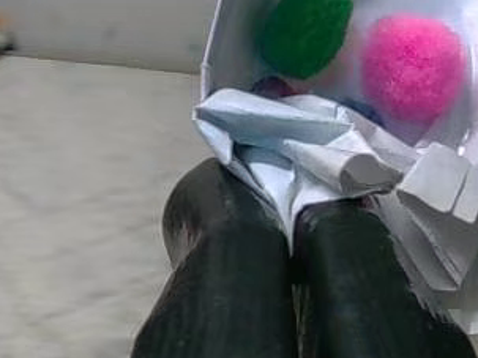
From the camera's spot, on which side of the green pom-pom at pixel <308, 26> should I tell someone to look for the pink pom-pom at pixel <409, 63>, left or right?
right
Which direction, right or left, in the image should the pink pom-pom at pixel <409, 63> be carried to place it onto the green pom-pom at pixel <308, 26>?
left
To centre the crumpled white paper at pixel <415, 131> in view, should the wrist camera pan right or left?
right
